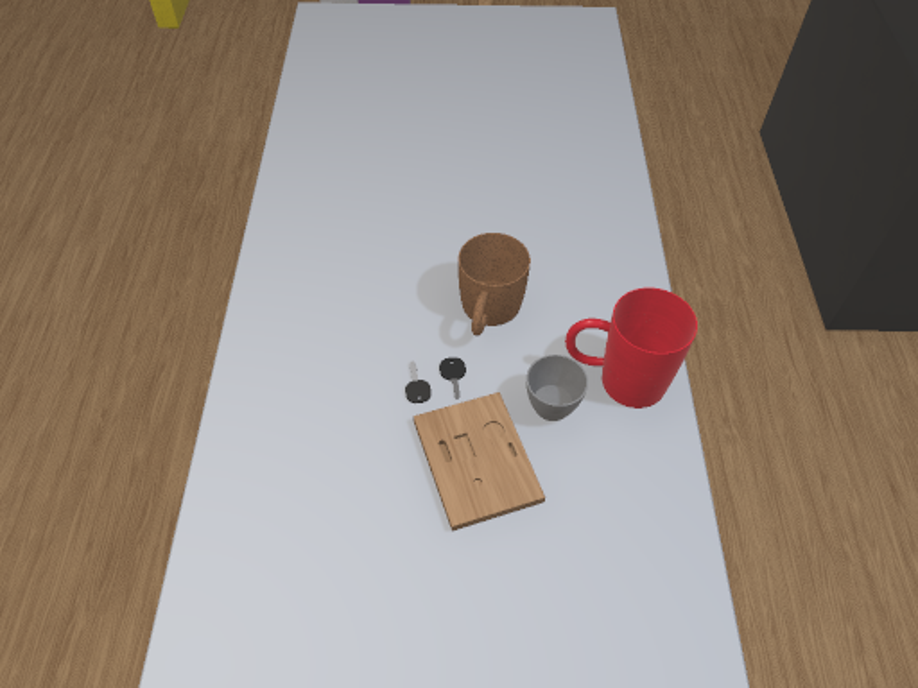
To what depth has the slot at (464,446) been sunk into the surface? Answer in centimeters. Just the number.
0.6
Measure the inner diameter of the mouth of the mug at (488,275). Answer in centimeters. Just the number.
7.3
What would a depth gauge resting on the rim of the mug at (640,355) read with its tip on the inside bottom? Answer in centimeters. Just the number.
10.3
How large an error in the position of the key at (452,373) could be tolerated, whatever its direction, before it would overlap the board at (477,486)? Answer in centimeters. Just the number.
1.1
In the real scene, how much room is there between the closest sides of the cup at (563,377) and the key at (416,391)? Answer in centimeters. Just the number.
10.0
